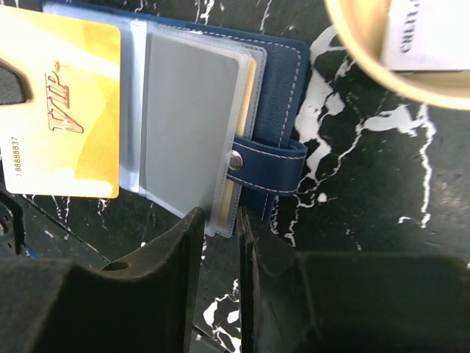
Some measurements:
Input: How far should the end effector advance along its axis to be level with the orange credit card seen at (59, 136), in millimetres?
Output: 23 millimeters.
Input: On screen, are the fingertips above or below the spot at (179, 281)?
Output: Above.
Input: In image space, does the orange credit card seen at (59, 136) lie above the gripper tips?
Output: Yes.
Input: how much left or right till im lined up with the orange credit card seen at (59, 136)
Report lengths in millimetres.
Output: Left: 76 millimeters.
